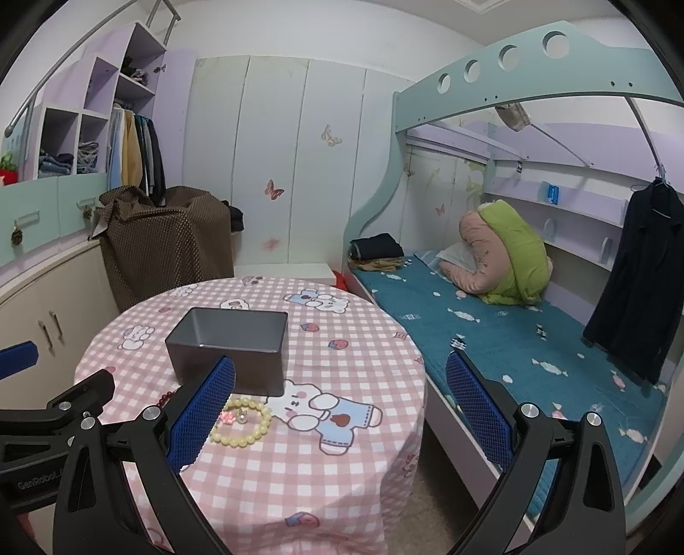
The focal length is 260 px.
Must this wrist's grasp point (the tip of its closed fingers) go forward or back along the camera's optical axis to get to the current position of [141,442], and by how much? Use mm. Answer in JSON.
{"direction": "back", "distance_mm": 81}

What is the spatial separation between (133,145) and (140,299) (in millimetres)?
796

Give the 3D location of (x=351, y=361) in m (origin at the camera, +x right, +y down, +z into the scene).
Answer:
(0.022, 0.112, 0.372)

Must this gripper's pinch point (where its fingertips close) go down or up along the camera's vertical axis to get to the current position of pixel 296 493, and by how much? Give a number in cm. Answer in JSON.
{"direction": "down", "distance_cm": 14.7}

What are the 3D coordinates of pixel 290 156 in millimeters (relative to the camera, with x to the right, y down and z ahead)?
(-296, -824, 1552)

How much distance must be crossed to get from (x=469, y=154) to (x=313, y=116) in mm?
1236

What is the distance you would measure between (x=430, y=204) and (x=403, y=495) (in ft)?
6.25

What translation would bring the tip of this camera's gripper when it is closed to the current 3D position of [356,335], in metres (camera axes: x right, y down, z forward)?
(0.032, 0.050, 0.308)

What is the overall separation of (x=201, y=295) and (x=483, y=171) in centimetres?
223.5

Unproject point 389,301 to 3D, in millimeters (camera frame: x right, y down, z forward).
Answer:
(256, 84, 1254)

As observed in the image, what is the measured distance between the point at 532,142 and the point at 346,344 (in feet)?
6.61

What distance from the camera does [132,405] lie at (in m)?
0.23

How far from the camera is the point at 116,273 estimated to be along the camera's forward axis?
2.855 ft

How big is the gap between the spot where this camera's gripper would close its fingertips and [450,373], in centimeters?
5.5

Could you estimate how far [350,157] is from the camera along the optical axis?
1628mm

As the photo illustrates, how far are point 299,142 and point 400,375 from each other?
1608mm

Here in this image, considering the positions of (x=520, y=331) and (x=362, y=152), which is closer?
(x=520, y=331)

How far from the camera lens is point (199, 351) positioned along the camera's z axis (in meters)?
0.26

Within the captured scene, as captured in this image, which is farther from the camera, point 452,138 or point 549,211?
point 452,138

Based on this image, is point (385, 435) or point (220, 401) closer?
point (220, 401)

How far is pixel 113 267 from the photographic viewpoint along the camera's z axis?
855 mm

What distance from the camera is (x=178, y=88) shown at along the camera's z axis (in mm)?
1112

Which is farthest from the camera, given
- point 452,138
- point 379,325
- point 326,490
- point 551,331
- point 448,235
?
point 448,235

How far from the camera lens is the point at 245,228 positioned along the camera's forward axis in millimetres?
1657

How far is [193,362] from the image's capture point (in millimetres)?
268

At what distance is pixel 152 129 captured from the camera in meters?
1.08

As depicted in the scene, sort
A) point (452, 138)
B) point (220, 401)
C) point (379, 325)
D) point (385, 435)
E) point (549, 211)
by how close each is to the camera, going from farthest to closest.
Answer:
point (452, 138), point (549, 211), point (379, 325), point (385, 435), point (220, 401)
